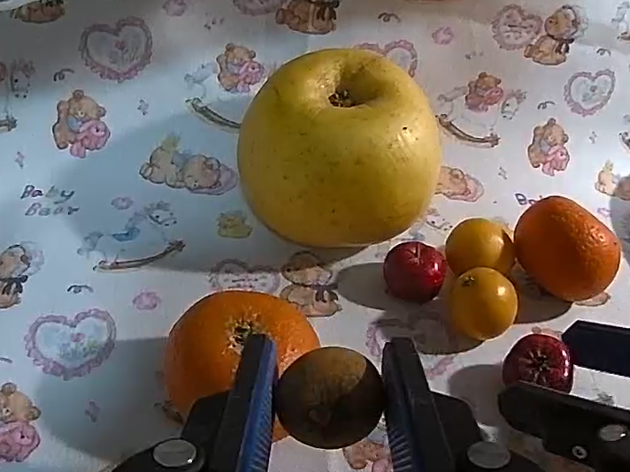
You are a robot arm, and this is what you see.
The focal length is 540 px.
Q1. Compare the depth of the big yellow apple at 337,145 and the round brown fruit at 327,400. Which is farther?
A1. the big yellow apple

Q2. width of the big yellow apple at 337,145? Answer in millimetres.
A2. 80 mm

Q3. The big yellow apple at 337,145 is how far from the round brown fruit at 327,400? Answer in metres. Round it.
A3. 0.11 m

